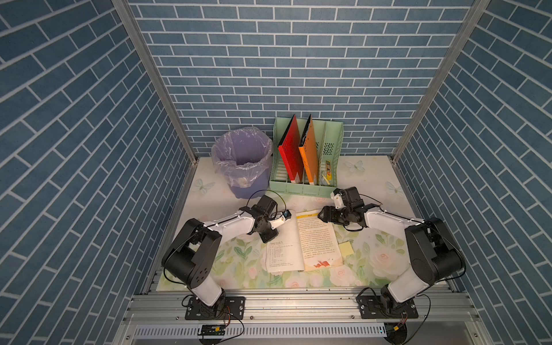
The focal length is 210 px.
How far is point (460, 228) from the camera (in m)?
0.815
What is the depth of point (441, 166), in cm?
91.6
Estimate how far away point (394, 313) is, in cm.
68.9
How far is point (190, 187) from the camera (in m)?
1.106
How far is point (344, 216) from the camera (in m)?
0.813
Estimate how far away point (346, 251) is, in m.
0.875
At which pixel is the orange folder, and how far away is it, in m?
(307, 145), 0.879 m
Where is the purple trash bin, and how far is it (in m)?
(242, 157), 1.040 m
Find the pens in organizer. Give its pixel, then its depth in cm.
(329, 176), 112.8 cm
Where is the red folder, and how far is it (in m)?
(290, 148), 0.873 m
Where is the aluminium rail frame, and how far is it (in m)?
(445, 321), 0.773 m
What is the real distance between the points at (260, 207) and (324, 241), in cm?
33.8
